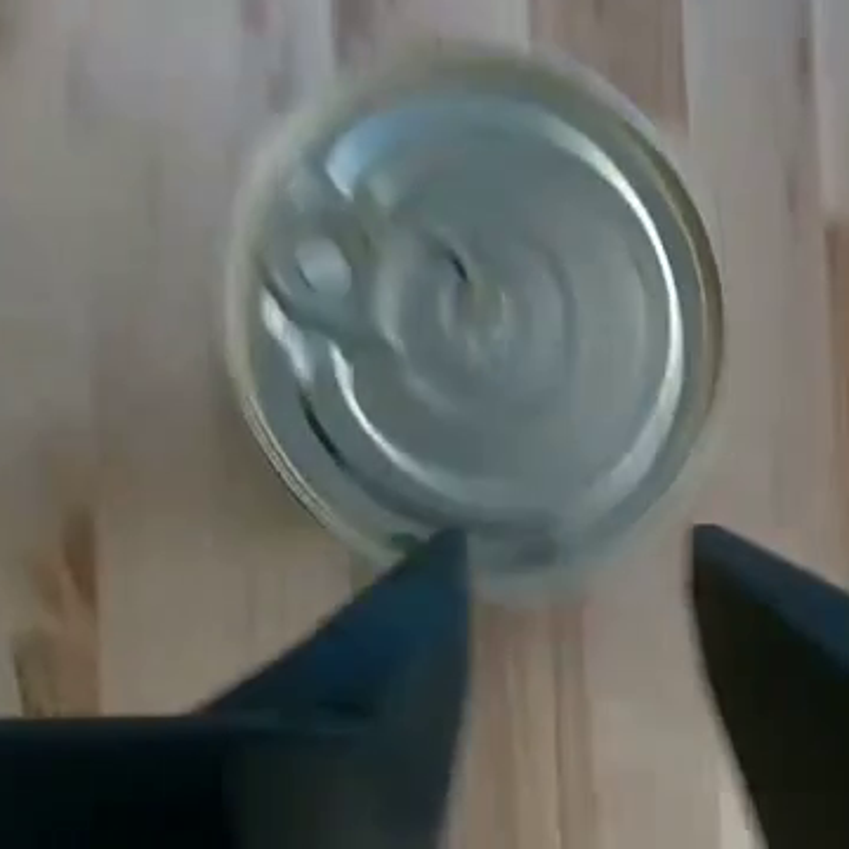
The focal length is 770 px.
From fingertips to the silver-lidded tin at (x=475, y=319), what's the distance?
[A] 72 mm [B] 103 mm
A
